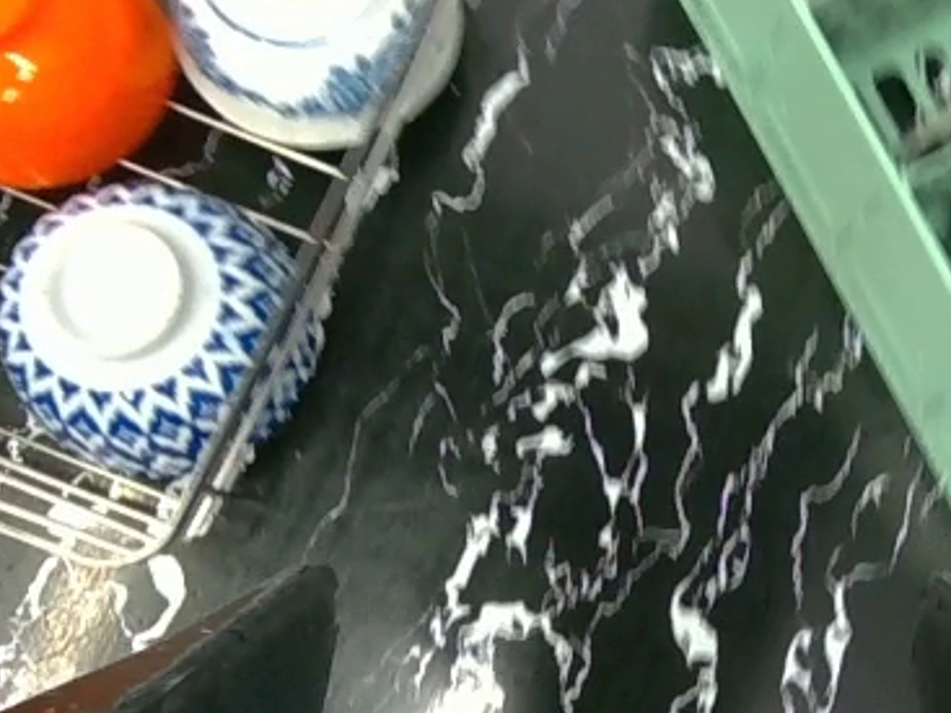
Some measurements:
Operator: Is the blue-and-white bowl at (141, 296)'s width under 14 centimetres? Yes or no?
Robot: Yes.
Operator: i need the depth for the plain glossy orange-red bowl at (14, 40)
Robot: The photo places the plain glossy orange-red bowl at (14, 40) at a depth of 35.8 centimetres.
